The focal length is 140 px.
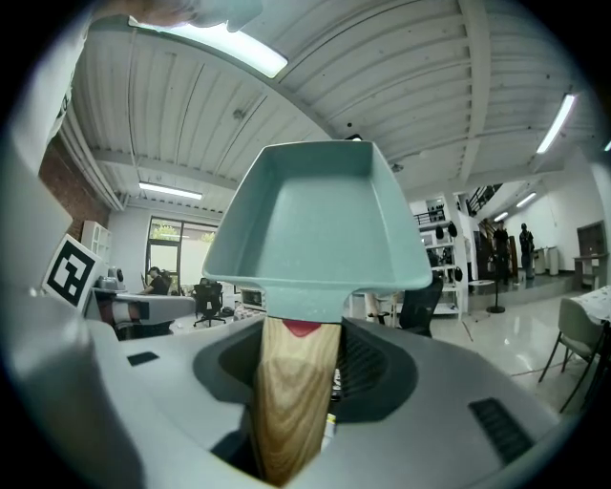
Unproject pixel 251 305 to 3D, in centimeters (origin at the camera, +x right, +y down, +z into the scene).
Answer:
(-67.0, 72.4, 160.7)

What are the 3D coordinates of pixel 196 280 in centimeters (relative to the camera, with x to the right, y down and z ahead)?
(-316.6, 100.0, 347.0)

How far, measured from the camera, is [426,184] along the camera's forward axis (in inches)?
109.30

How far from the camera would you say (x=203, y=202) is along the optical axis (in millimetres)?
3282

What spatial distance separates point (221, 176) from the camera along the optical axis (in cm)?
238.7

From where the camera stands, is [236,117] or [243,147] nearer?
[236,117]

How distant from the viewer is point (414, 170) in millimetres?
2338

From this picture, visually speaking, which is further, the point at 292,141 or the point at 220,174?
the point at 220,174

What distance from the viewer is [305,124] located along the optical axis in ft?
5.011

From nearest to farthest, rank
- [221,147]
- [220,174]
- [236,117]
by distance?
1. [236,117]
2. [221,147]
3. [220,174]

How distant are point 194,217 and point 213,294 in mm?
2476

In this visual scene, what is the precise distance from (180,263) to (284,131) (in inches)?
162.72

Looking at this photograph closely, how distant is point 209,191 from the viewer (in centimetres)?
277.0

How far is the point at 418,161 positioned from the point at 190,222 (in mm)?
5740

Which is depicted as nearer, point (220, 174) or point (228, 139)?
point (228, 139)

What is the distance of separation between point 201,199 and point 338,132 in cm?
339.0

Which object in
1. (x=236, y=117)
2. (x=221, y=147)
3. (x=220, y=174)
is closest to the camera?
(x=236, y=117)

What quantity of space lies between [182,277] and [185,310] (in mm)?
938

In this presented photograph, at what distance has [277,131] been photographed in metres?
1.601

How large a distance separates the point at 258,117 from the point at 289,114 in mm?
387

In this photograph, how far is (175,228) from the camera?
10.573ft

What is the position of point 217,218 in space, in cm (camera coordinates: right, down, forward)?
(-270.0, -81.6, 389.1)

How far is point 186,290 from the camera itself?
3.237 m
